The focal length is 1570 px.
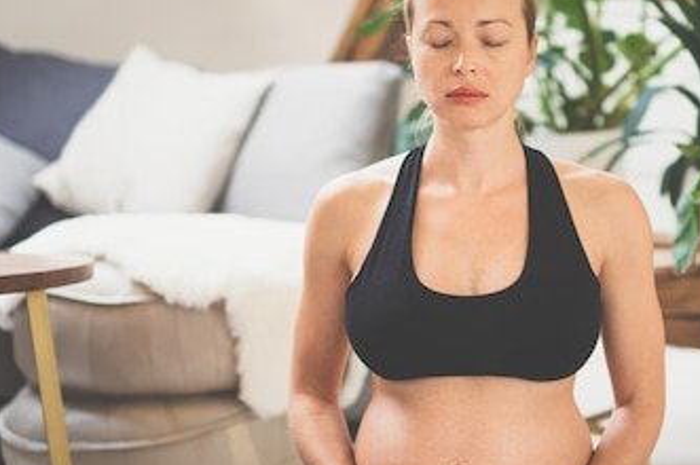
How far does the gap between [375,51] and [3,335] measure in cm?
191

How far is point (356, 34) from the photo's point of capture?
177 inches

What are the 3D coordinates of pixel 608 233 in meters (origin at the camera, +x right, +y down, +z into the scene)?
(0.31, 0.00, 1.87)

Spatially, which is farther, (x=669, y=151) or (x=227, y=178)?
(x=669, y=151)

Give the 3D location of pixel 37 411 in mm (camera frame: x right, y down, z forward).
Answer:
(-548, 314, 2808)

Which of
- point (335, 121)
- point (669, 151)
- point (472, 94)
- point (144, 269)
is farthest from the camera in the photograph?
point (669, 151)

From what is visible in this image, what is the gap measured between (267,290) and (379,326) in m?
0.94

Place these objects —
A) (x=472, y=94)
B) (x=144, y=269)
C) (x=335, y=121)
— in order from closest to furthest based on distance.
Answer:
(x=472, y=94), (x=144, y=269), (x=335, y=121)

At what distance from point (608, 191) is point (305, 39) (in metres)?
2.85

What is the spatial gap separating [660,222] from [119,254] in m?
3.09

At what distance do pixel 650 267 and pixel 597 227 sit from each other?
0.08 meters

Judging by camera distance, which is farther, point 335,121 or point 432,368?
point 335,121

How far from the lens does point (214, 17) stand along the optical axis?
4.57 metres

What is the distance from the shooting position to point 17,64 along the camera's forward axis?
4.02 metres

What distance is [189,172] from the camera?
3.66 meters

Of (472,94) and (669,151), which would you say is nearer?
(472,94)

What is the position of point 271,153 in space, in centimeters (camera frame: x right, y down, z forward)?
(-18, -18, 361)

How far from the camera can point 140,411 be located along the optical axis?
9.12 ft

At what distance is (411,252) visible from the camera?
1863 mm

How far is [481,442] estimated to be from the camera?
179cm

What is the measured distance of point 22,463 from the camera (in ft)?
9.26

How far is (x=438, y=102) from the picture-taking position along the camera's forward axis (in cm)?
182

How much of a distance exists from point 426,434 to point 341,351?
197 mm
